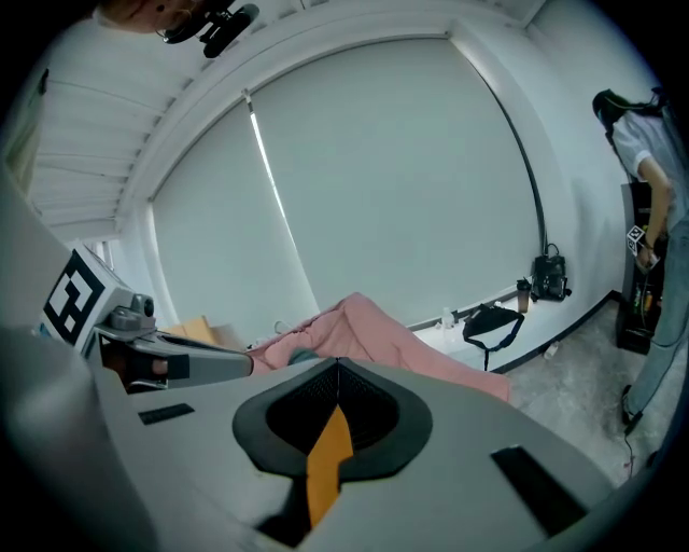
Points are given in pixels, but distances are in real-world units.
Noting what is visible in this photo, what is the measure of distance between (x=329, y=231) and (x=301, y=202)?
25.1 cm

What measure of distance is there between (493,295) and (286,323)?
4.875 ft

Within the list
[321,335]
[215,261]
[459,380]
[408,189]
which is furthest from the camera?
[215,261]

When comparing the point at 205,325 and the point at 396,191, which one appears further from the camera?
the point at 205,325

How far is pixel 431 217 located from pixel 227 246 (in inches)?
55.26

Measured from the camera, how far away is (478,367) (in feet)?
2.31

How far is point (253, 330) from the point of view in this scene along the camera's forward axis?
123.4cm

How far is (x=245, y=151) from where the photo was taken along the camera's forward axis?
2.925ft

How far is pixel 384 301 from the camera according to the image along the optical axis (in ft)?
3.24

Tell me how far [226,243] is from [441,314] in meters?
1.61

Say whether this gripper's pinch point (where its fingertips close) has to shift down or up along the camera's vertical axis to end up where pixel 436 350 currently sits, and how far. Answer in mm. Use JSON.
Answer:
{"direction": "down", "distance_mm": 243}

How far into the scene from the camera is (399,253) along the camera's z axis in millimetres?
908

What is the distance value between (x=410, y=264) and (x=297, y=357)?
76.0 centimetres

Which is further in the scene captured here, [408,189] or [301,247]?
[301,247]

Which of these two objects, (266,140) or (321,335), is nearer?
(321,335)

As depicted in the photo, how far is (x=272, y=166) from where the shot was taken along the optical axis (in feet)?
2.93

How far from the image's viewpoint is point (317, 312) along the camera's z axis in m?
1.10

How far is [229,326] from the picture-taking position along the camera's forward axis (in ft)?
4.16

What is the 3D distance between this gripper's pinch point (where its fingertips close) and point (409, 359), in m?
0.59

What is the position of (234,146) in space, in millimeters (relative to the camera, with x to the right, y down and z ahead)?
(-818, -964, 891)

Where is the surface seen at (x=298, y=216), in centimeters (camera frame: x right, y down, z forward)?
(-27.4, -36.0, 94.5)

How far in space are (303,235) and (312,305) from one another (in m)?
0.47

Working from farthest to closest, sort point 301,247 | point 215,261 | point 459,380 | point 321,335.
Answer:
point 215,261, point 301,247, point 321,335, point 459,380

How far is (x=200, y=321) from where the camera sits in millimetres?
1047

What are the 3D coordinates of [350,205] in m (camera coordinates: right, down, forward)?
(0.039, -0.397, 0.886)

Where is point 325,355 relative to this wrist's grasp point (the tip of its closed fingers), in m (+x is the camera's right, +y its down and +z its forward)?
(-0.065, 0.268, 0.506)

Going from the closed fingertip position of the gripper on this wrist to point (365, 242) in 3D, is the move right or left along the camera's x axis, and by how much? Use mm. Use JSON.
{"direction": "right", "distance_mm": 133}
